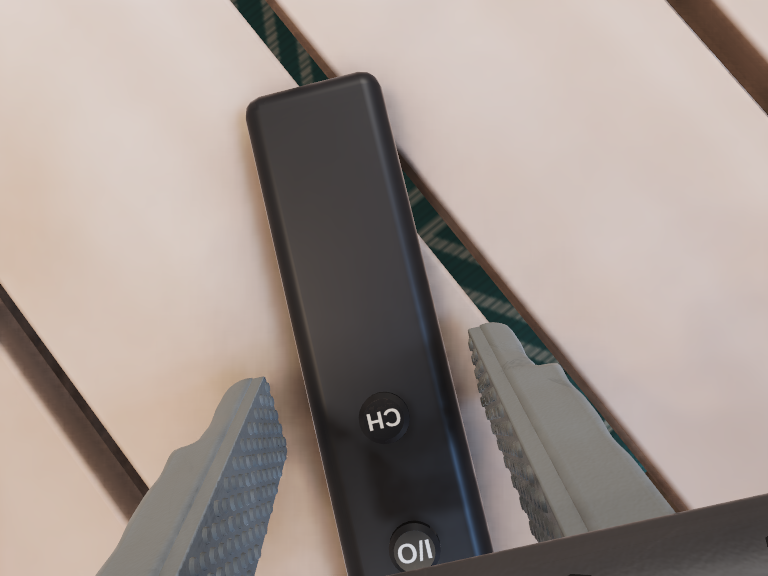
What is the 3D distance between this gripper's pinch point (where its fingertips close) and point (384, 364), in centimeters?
0.8

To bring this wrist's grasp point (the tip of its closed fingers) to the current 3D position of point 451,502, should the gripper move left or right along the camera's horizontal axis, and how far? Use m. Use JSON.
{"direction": "right", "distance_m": 0.021}

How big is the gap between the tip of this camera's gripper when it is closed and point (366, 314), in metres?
0.02

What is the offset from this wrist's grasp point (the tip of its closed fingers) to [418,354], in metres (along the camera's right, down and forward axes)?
(0.012, -0.010, 0.000)

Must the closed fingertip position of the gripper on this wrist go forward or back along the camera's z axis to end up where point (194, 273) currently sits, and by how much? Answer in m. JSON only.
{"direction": "forward", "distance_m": 0.022}

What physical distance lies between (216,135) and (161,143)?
1.8 cm

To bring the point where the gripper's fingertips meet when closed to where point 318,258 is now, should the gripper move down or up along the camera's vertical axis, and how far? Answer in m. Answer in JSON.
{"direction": "up", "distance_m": 0.037}

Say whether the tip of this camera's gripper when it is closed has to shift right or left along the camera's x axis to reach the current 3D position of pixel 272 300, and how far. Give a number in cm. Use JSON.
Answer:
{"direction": "left", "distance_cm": 3.2}

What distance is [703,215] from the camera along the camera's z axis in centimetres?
19.8

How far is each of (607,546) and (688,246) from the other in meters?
0.15

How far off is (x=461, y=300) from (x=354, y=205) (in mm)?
44

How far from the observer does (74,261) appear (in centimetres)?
20.8

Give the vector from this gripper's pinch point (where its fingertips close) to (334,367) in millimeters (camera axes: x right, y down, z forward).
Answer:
(-12, -6, 1)

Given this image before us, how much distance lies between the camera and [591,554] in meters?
0.07

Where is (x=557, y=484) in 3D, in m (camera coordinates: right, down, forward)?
(0.026, 0.030, 0.100)

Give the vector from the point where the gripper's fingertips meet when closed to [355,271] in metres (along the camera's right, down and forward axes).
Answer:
(-0.006, -0.033, 0.003)

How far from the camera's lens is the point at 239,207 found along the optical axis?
206 millimetres

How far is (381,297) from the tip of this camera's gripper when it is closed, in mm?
26

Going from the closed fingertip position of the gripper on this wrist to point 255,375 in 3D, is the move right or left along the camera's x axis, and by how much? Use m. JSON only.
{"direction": "left", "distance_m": 0.037}

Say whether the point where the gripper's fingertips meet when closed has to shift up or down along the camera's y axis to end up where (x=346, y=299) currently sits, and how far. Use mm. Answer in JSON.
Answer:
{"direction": "up", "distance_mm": 25}
